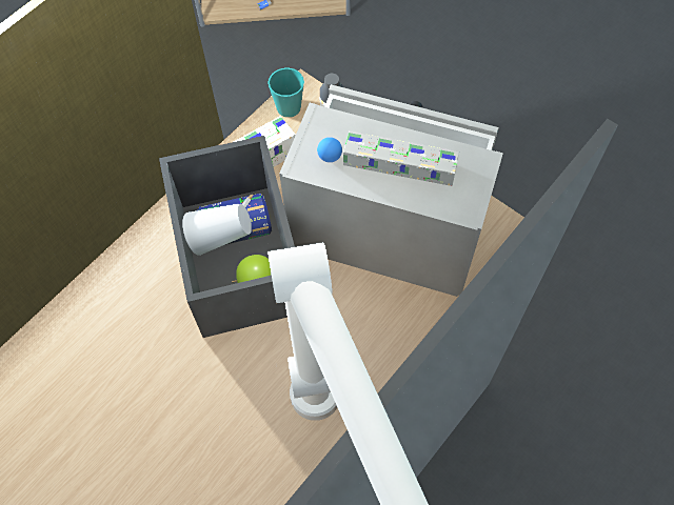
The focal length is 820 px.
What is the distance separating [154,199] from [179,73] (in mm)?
424

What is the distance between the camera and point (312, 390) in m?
1.345

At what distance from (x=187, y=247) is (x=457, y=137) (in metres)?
0.538

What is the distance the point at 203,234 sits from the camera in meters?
1.470

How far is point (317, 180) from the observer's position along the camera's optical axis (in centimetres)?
137.6

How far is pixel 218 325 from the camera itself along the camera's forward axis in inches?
59.23

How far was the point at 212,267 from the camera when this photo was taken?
1600 millimetres

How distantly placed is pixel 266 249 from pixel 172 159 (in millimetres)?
256

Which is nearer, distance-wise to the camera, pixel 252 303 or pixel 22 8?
pixel 252 303

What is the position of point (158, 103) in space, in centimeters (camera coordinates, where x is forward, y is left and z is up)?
(210.7, 45.9, 38.3)

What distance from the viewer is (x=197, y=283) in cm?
155.9

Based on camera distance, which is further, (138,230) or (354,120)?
(138,230)

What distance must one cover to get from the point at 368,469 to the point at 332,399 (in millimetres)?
455

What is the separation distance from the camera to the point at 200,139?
7.791 feet

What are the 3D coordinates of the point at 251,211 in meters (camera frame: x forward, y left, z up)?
(1.562, 0.164, 0.077)

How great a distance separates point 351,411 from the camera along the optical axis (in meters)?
1.003

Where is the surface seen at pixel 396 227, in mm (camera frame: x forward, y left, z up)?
(1409, -103, 43)

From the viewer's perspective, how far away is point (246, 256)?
5.283 ft

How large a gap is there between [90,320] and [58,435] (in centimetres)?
22.1

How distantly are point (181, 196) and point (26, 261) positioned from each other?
653mm
